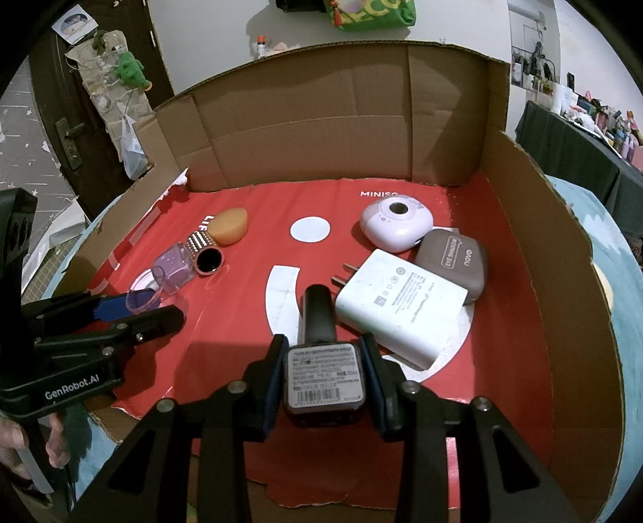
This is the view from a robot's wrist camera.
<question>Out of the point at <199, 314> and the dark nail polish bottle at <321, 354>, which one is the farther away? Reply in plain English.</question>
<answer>In this photo, of the point at <199, 314> and the dark nail polish bottle at <321, 354>, the more distant one is the point at <199, 314>.</answer>
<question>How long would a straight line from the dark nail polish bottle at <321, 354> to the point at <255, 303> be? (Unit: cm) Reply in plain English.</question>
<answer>Between the dark nail polish bottle at <321, 354> and the point at <255, 303>, the distance is 7.3 cm.</answer>
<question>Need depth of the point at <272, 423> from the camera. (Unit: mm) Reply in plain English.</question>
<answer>In camera coordinates, the point at <272, 423> has a depth of 74 mm.</answer>
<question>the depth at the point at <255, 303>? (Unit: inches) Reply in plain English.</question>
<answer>The point at <255, 303> appears at a camera distance of 6.2 in.</answer>
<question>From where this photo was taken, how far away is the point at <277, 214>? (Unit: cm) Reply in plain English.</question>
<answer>The distance between the lens and the point at <277, 214> is 21.5 cm.</answer>
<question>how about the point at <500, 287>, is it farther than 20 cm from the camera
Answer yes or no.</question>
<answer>No</answer>
